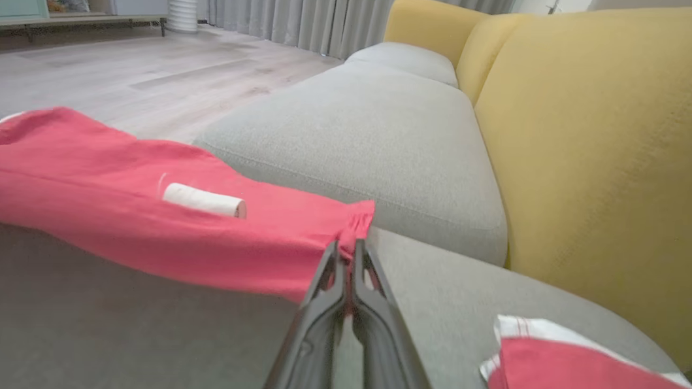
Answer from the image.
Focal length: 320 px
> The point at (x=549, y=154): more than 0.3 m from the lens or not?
yep
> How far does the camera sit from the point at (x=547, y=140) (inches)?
21.3 in
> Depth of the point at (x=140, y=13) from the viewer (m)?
2.392 m
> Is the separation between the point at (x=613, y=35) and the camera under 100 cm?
yep
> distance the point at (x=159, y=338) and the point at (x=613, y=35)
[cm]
67.5 cm
